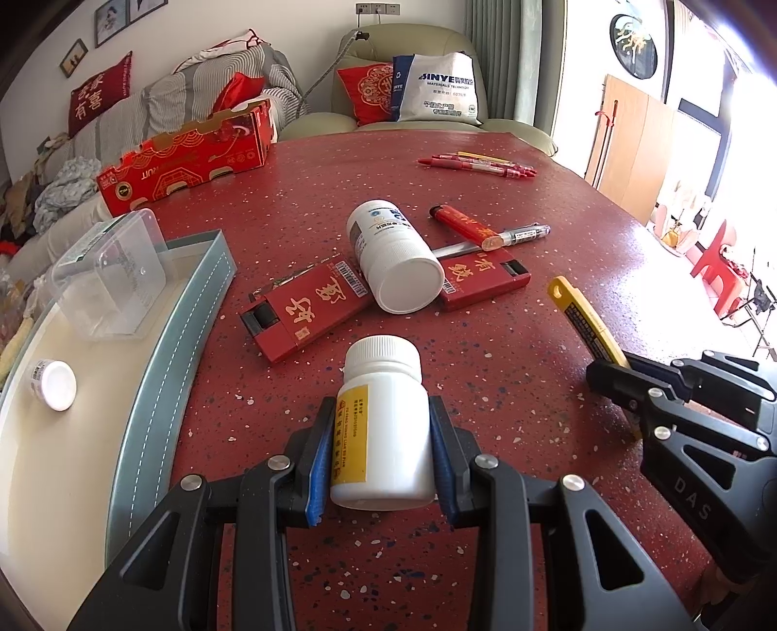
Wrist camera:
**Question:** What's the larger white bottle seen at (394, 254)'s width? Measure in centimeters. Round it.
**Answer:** 4 cm

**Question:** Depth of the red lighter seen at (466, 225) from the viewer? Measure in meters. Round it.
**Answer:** 0.20 m

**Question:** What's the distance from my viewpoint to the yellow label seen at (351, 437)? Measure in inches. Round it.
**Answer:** 3 in

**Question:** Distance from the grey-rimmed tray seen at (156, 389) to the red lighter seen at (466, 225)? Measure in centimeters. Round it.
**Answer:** 21 cm

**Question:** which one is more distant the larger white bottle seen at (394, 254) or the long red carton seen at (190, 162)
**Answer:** The long red carton

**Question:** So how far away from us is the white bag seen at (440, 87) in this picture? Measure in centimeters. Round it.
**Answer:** 77 cm

